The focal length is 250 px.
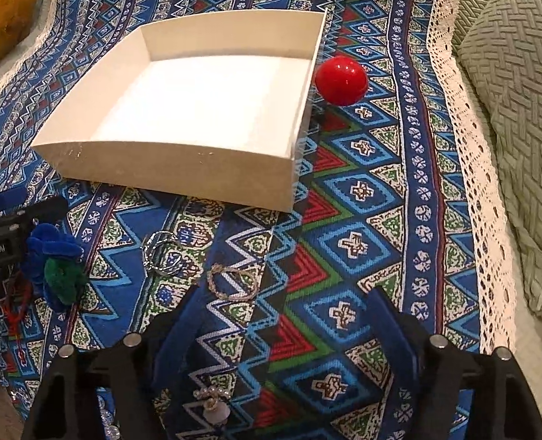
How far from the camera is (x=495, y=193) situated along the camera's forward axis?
0.442 ft

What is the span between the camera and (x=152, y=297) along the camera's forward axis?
0.397 feet

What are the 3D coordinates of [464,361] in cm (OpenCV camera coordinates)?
(6.2, 4.5, 5.4)

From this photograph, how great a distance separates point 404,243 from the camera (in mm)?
126

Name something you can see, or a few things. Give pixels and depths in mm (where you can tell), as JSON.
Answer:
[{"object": "gold twisted bracelet", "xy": [234, 281]}, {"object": "silver ring", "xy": [161, 256]}, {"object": "red ball", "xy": [341, 80], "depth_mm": 130}, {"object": "shallow white box", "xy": [171, 162], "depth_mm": 112}]

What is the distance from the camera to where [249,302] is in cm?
11.8

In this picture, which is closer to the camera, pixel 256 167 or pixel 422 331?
pixel 422 331

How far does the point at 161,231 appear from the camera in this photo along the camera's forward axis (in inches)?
5.41

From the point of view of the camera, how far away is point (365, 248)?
12.6 centimetres

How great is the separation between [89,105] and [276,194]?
196 mm

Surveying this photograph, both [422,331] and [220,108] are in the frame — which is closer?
[422,331]

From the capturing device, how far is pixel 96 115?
18.1 cm

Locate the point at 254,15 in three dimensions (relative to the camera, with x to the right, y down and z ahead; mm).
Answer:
(-17, -184, 172)

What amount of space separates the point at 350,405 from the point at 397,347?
4.6cm

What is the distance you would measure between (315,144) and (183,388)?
162 mm

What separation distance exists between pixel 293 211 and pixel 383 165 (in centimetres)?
6.8

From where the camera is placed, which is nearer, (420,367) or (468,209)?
(420,367)

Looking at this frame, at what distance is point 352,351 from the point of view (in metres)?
0.104
